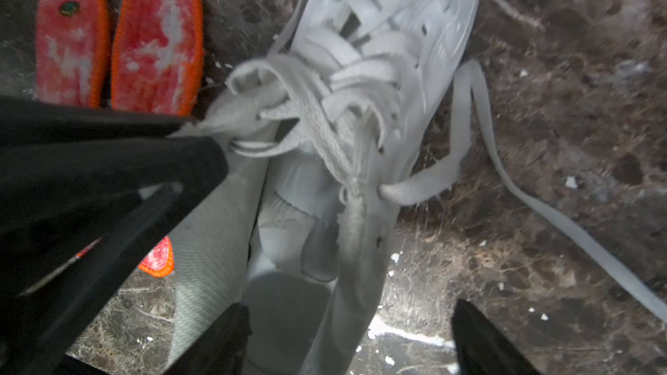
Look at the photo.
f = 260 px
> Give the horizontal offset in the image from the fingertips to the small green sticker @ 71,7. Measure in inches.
left: 8.9
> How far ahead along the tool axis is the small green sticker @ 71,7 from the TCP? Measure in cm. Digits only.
17.9
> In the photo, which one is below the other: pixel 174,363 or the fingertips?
pixel 174,363
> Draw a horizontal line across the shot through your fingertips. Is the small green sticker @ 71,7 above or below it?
above
